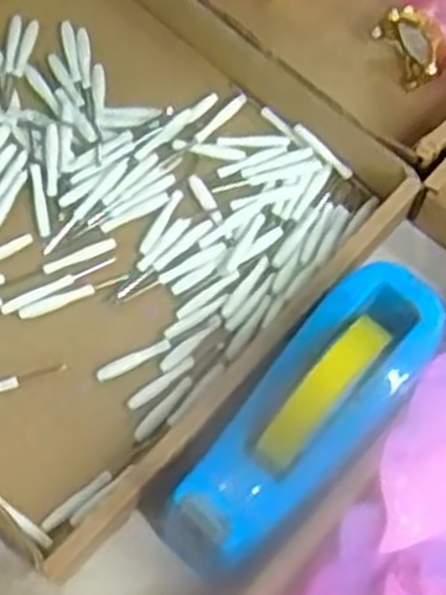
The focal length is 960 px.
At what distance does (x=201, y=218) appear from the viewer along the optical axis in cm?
67.5

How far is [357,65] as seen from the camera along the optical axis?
739 mm

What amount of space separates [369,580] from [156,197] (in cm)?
29.6

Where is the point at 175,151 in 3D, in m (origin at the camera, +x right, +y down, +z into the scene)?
(-0.035, -0.106, 0.695)

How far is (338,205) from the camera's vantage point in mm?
683

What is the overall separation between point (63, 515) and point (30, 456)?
0.048m

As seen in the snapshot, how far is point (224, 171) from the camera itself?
2.272 ft

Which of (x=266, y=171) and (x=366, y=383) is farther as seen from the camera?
(x=266, y=171)

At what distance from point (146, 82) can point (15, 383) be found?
26.7 centimetres

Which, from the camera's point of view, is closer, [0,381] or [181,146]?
[0,381]

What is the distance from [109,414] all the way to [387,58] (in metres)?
0.346

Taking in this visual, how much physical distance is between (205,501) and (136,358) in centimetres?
14.6

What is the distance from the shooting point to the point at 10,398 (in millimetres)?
628

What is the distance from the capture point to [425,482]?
22.33 inches

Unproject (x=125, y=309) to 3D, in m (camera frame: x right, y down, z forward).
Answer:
(-0.067, 0.008, 0.653)

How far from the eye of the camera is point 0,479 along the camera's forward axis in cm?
61.3

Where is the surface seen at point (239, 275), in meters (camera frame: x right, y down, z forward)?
(0.011, -0.015, 0.661)

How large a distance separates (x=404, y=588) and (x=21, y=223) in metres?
0.345

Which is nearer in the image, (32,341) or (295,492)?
(295,492)

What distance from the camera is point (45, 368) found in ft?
2.089

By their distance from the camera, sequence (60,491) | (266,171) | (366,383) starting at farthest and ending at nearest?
1. (266,171)
2. (60,491)
3. (366,383)

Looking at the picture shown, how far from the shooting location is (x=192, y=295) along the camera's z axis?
65.7 cm

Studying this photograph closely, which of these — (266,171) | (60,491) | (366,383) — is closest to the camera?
(366,383)
